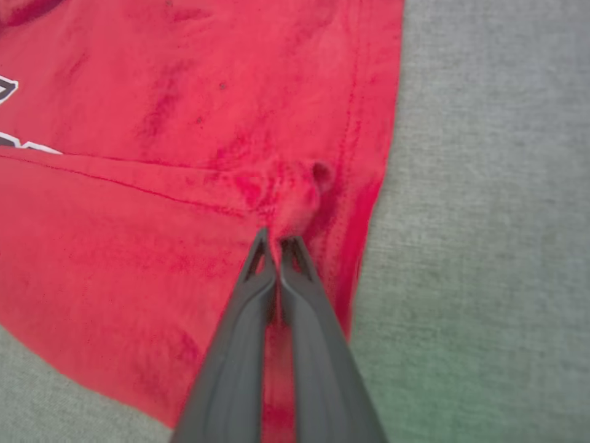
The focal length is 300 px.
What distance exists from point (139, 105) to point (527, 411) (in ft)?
0.61

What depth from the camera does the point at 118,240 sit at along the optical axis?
0.399ft

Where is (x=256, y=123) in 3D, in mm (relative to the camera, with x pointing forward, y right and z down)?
(124, -16, -41)

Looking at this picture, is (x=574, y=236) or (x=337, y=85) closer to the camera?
(x=574, y=236)

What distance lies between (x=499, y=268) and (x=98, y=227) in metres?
0.15

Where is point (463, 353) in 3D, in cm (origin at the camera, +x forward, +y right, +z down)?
(9.4, 5.1, 4.0)

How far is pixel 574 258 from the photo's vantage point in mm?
96

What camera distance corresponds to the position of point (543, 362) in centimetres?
9.0

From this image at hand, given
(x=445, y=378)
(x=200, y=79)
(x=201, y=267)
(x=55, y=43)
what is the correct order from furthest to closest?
(x=55, y=43)
(x=200, y=79)
(x=201, y=267)
(x=445, y=378)

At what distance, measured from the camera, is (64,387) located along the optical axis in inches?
4.53

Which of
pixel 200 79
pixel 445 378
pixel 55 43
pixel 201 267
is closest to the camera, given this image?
pixel 445 378

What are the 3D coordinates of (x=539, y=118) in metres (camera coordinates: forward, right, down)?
(0.108, 0.086, -0.036)

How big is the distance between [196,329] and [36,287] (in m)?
0.08

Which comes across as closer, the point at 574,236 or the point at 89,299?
the point at 574,236

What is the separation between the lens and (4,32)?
17.9 centimetres

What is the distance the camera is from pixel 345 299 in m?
0.10

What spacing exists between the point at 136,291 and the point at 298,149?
8.5 centimetres

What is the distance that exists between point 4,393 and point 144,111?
0.465 feet

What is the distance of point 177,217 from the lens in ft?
0.38

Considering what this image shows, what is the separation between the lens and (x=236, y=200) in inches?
4.46

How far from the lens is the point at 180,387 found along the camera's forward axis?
0.10 meters

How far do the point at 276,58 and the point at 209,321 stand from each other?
0.11m

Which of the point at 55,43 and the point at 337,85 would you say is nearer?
the point at 337,85
